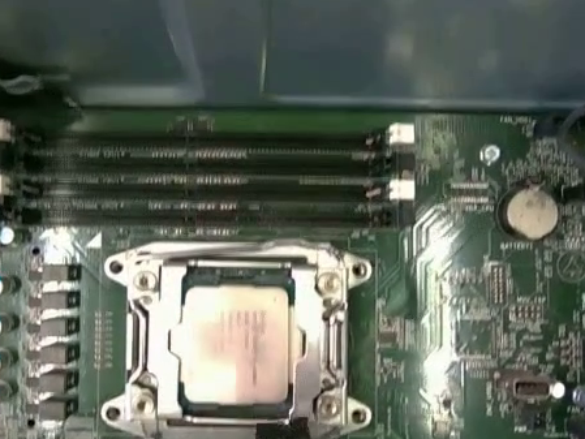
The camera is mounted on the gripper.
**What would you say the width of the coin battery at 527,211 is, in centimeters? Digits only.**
2.3

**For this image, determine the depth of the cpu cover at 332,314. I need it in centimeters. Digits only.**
19.4

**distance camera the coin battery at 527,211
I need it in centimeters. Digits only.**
19.7

